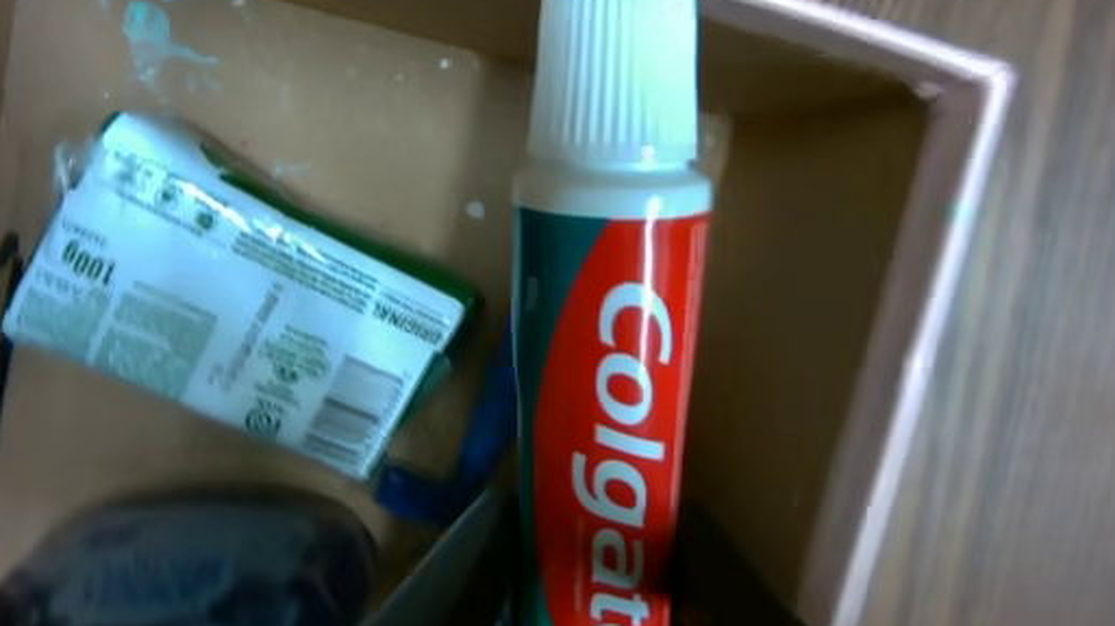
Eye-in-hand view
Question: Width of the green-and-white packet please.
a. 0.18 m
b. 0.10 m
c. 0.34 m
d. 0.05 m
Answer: d

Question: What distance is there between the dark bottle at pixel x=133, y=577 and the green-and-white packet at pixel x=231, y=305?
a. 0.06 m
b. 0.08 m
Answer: a

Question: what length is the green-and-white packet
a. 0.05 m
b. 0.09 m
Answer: b

